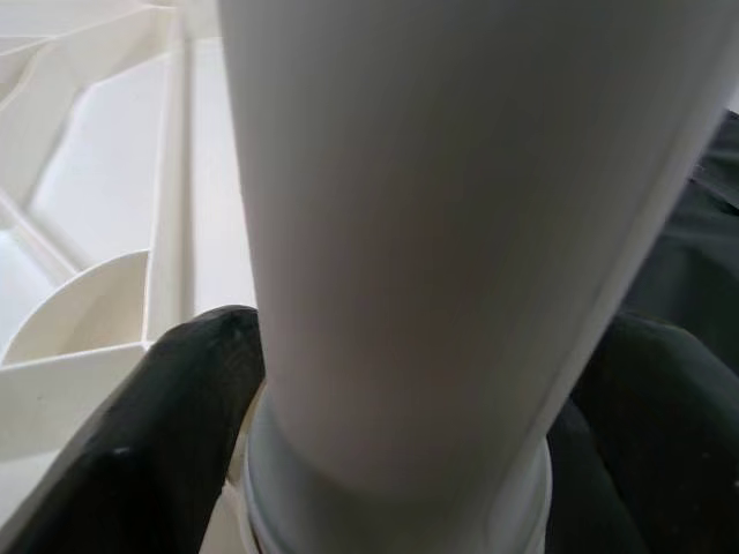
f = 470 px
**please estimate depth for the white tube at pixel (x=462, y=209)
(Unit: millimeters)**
The camera is 49 millimeters from the white tube at pixel (x=462, y=209).

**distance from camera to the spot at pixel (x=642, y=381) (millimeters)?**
Somewhere near 67 millimeters.

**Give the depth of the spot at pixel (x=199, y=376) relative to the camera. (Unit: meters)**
The depth is 0.066 meters.

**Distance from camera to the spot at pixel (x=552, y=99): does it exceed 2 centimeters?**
Yes

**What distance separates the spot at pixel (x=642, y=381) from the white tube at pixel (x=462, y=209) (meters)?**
My estimate is 0.042 meters.

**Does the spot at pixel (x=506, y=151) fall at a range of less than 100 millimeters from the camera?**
Yes

